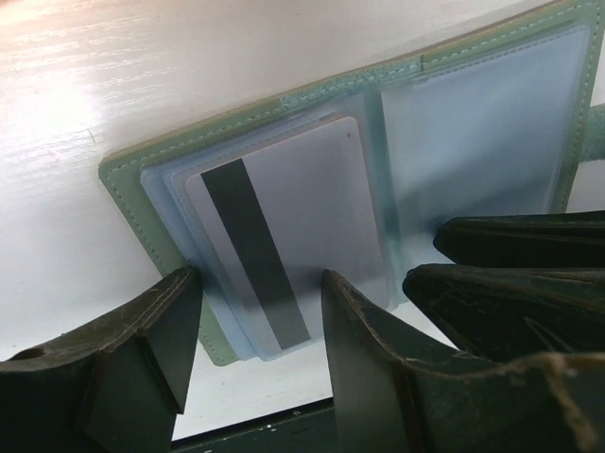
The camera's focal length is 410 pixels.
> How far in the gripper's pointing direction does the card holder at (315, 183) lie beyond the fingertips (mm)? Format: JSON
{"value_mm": 17}
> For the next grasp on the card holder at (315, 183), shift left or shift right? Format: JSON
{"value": "right"}
